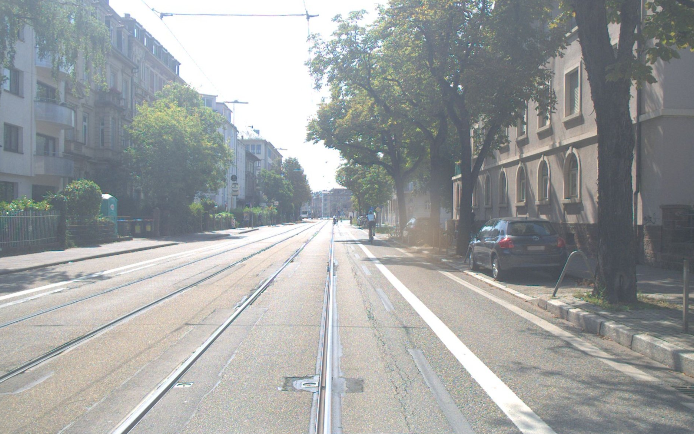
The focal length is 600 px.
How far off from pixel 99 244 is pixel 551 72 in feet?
70.8

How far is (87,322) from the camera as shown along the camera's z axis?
27.9 ft

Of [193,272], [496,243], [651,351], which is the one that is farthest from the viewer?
[193,272]

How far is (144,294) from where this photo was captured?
11.7 metres

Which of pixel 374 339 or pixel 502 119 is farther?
pixel 502 119

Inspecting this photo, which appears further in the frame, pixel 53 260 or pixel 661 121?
pixel 53 260

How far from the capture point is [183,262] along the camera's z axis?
19735mm

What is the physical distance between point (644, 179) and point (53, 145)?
1304 inches

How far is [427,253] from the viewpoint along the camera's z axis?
968 inches

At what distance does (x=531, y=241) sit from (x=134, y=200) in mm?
34616

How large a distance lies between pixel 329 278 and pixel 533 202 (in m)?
15.0

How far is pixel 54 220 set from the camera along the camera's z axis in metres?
24.4

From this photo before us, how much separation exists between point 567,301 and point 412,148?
30238mm

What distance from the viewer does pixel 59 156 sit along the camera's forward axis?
37.2 m

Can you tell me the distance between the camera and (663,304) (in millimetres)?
9231

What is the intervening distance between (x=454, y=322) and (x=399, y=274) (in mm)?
7505

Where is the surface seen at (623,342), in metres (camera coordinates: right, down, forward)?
(3.64, 1.57, 7.84)

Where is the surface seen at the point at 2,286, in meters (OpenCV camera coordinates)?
(-7.60, 1.46, 13.31)

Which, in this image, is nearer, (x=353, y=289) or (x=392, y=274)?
(x=353, y=289)

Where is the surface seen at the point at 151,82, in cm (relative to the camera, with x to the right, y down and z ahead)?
(-1826, -1197, 5599)

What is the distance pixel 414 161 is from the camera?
46.3 metres

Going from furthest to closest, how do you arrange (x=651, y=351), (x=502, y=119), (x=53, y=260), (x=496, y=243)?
(x=502, y=119) → (x=53, y=260) → (x=496, y=243) → (x=651, y=351)

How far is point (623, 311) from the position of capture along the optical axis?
8898 mm
